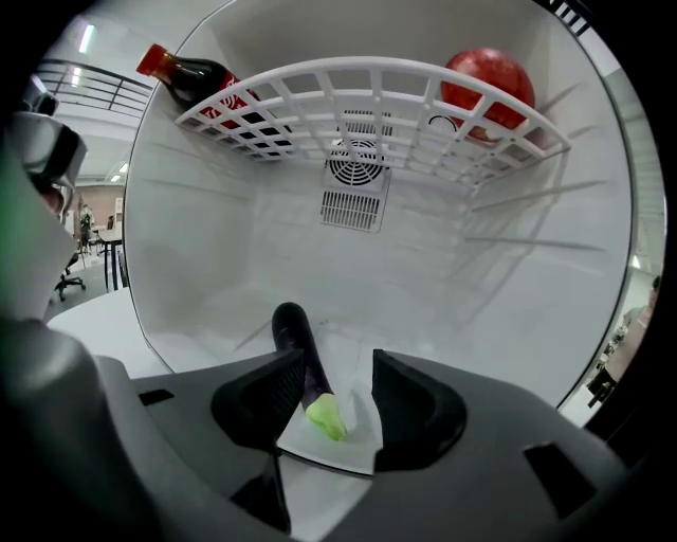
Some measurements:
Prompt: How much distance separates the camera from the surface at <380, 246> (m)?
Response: 0.234 m

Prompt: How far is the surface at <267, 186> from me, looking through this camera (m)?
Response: 0.255 m

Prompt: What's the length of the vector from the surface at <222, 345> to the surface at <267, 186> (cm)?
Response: 26.1 cm

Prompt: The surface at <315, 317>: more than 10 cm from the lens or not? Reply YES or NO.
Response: YES

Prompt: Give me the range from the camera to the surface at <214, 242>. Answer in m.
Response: 0.203 m

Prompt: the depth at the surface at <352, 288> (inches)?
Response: 10.1 in

